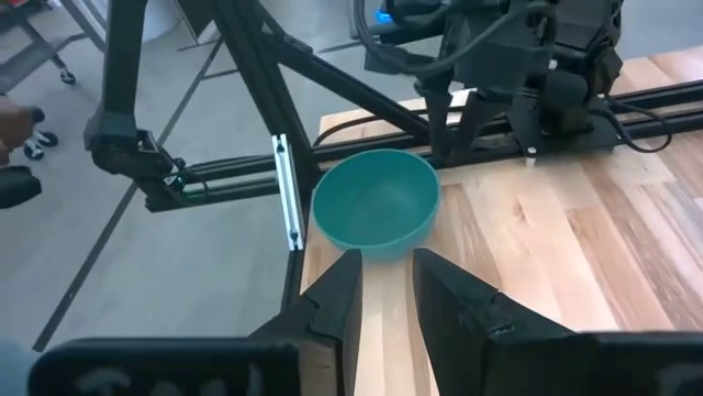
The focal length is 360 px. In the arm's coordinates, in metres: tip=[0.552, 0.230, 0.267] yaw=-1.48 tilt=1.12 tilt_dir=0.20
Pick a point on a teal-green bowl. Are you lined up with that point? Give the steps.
Teal-green bowl: at (377, 200)
Where the gripper would land if it went straight down: below the picture
Error right in the picture ≈ -0.033 m
Error up in the picture ≈ 0.259 m
Picture right, in the arm's axes = (cos(yaw), sin(yaw)) = (cos(-1.48), sin(-1.48)) = (0.091, -0.996)
Picture up, in the arm's axes = (-sin(yaw), cos(yaw)) = (0.996, 0.091)
Move = error right × picture right + error up × picture up = -0.033 × (0.091, -0.996) + 0.259 × (0.996, 0.091) = (0.255, 0.056) m
New position = tip + move = (0.552, 0.230) + (0.255, 0.056) = (0.807, 0.286) m
Length of the move = √(0.255² + 0.056²) = 0.261 m
Lined up (within 0.02 m)? 0.261 ≥ 0.02, so no
